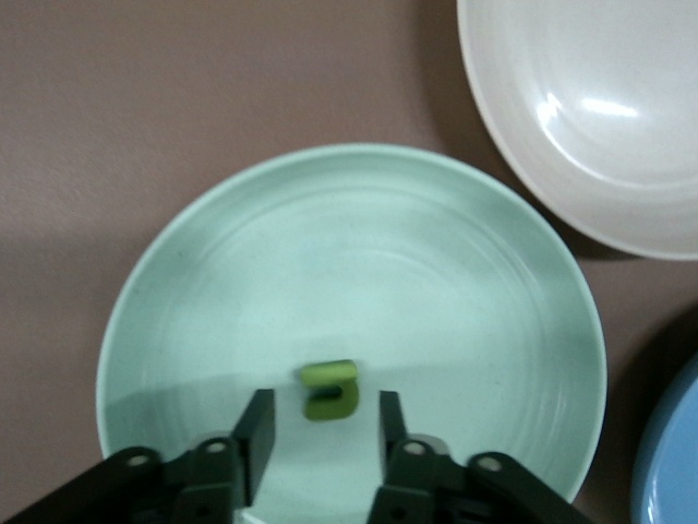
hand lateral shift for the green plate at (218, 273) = left: 4.3 centimetres
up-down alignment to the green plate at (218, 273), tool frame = up: 5.9 centimetres
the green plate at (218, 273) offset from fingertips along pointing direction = 1.0 centimetres
